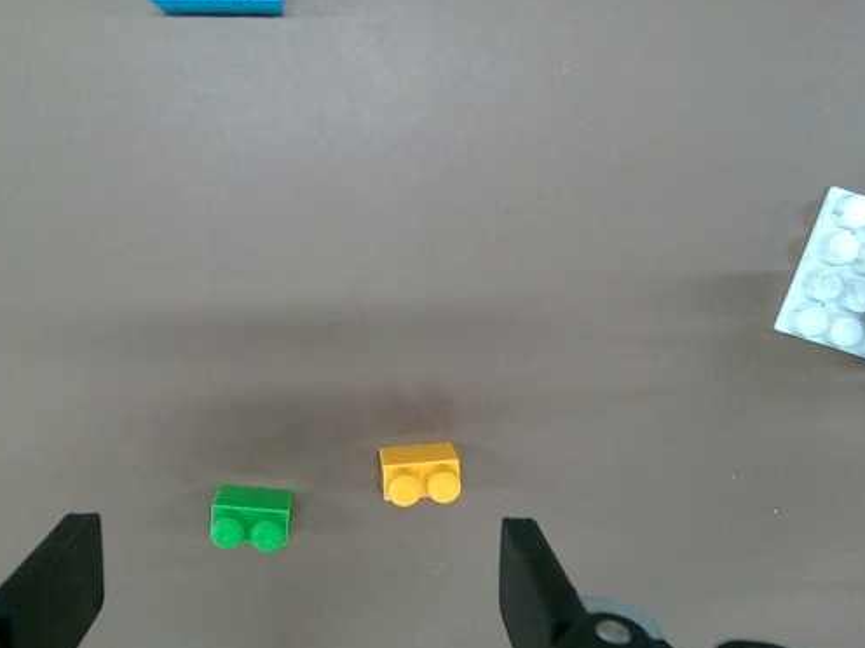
Query: I need the length of the yellow block at (417,471).
A. 0.062 meters B. 0.025 meters C. 0.040 meters
Result: A
Query: Not the length, the width: how wide is the green two-stud brick at (255,514)?
A. 0.121 meters B. 0.229 meters C. 0.064 meters
Result: C
Query: please estimate depth for the green two-stud brick at (255,514)
A. 0.542 meters B. 0.319 meters
Result: A
Query: What would you say the width of the yellow block at (417,471) is?
A. 0.082 meters B. 0.044 meters
Result: B
Query: Distance of the yellow block at (417,471) from the lens?
A. 0.543 meters B. 1.814 meters C. 0.297 meters D. 0.992 meters
Result: A
